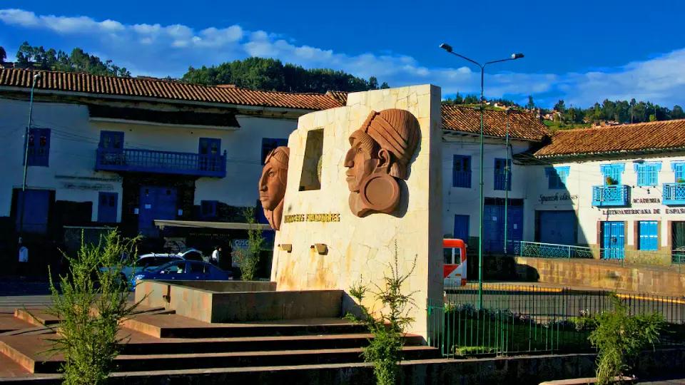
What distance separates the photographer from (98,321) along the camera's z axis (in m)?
8.42

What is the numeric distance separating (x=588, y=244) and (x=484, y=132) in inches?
318

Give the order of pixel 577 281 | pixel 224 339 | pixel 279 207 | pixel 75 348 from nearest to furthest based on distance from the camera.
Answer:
pixel 75 348 → pixel 224 339 → pixel 279 207 → pixel 577 281

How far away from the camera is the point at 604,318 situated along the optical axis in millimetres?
11195

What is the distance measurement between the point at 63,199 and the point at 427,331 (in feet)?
88.2

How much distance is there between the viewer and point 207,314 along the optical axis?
486 inches

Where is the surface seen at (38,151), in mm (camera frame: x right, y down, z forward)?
(-14152, -1908, 34625)

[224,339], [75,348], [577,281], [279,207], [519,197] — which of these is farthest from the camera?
[519,197]

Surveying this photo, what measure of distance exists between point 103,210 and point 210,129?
21.2ft

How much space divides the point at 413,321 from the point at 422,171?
9.07ft

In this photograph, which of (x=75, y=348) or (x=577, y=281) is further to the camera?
(x=577, y=281)

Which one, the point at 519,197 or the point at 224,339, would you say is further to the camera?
the point at 519,197

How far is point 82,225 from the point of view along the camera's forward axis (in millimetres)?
34906

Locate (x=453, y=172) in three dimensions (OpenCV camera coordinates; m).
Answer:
(6.04, -1.07, 40.53)

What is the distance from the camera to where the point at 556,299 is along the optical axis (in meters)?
23.9

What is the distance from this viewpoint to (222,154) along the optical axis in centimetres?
3750

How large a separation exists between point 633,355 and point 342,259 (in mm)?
5292

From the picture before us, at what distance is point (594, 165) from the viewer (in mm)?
38469

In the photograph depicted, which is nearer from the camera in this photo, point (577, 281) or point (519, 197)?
point (577, 281)

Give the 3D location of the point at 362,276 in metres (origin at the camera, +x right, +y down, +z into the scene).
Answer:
(0.37, 1.53, 13.52)

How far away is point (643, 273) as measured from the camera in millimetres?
30047

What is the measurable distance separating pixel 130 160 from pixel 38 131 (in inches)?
170

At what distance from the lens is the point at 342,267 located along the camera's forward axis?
14.0 meters
